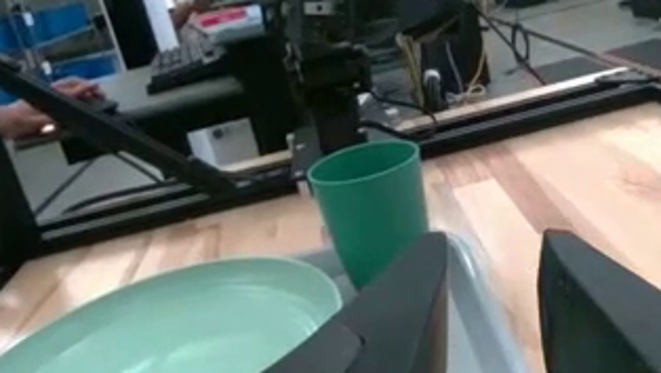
Operator: At what distance from the camera does point 304,76 appear?
Options: 0.39m | 0.73m | 0.20m
Robot: 0.73m
Operator: distance camera point 74,11
Options: 5.39m | 3.09m | 9.42m
Robot: 5.39m
Operator: Give an estimate of the distance between point 582,62 and point 74,11.
Options: 3.83m | 5.49m
Robot: 3.83m
Operator: Point 293,323 and point 582,62: which is further from the camera?
Options: point 582,62 | point 293,323
Robot: point 582,62
